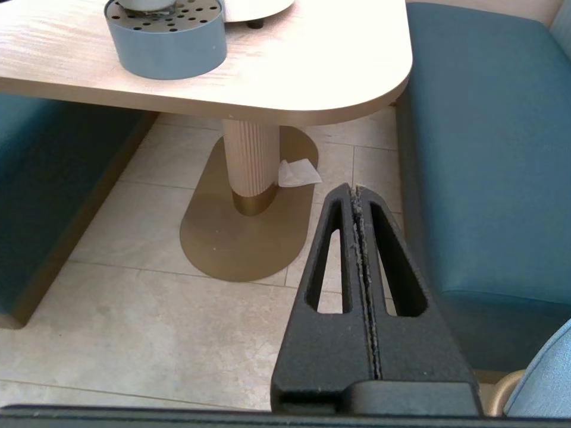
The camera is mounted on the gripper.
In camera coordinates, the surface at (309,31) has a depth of 49.3 cm.
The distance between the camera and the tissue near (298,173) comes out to 130.2 cm.
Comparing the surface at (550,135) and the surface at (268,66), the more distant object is the surface at (550,135).
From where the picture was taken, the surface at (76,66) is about 43.4 cm away.
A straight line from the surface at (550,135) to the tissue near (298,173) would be 74.2 cm long.
